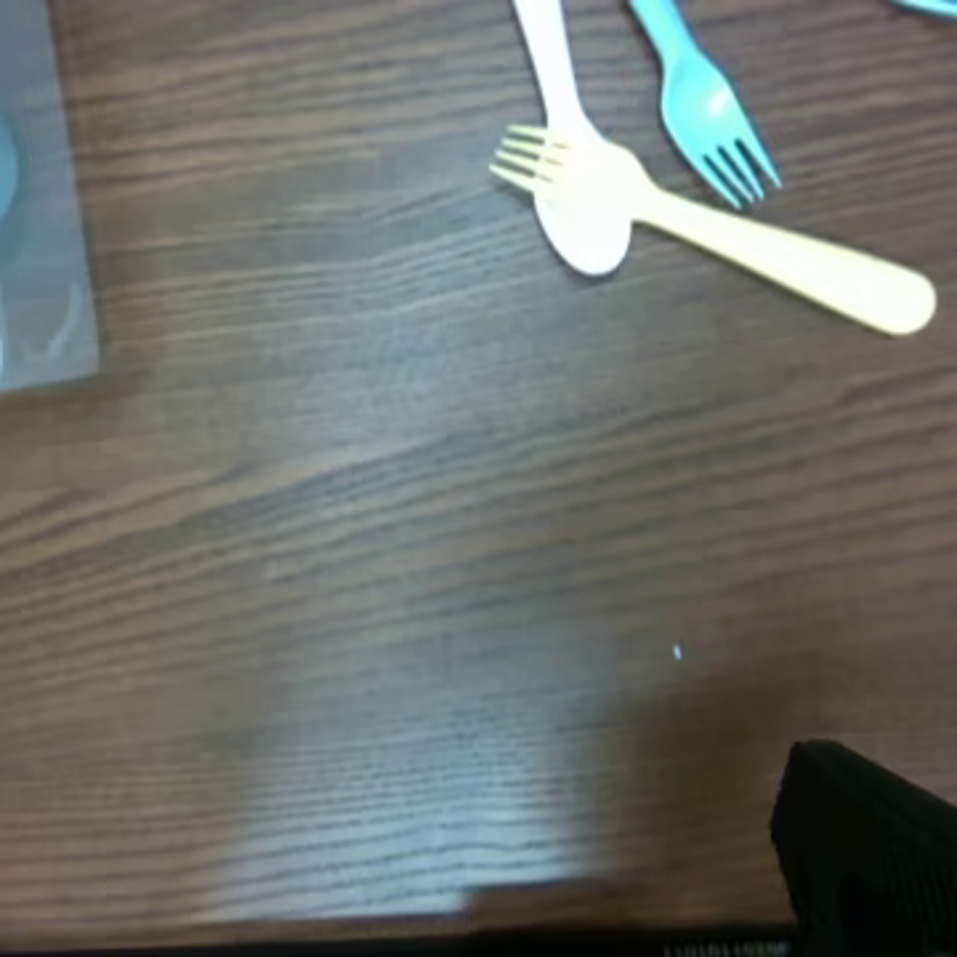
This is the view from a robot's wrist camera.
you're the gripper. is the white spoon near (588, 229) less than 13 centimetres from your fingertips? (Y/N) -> N
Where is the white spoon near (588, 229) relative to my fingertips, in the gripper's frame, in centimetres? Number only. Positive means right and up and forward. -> 8.1, 2.4, 24.1
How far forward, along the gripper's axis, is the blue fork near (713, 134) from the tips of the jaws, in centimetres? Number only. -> 24.8
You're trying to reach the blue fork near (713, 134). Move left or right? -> right
